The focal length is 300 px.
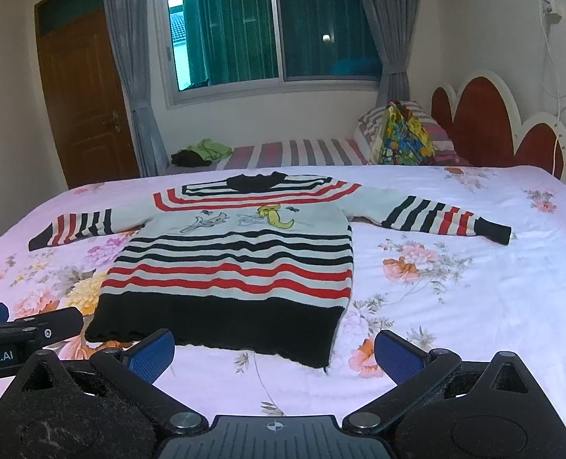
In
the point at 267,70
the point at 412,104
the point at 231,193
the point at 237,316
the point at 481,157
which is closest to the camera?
the point at 237,316

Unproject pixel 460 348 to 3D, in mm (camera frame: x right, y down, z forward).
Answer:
(217, 138, 301)

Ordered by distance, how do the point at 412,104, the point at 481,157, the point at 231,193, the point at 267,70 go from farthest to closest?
the point at 267,70, the point at 412,104, the point at 481,157, the point at 231,193

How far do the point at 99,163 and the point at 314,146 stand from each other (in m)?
1.81

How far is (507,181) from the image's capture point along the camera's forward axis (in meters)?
0.72

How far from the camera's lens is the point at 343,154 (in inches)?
72.62

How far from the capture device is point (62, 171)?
227.3 cm

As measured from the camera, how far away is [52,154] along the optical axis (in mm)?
2169

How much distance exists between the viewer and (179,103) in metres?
2.10

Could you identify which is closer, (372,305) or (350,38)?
(372,305)

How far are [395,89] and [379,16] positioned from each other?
0.57 meters

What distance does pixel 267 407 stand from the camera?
0.27 meters

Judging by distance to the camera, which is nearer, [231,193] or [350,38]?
[231,193]

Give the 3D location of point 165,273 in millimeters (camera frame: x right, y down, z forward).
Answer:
(-192, 70, 465)

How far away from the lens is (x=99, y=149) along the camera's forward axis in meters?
2.18

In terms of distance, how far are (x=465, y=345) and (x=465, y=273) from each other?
0.502 feet

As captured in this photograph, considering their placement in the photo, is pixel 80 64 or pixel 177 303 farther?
pixel 80 64

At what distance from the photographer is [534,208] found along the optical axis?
1.883ft

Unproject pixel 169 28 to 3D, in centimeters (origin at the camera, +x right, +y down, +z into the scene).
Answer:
(-84.1, -156.1, 182.1)

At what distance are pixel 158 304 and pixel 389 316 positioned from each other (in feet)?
1.05

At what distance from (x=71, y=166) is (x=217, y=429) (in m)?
2.99

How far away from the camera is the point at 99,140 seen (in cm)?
214.3

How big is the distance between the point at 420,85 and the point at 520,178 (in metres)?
1.57
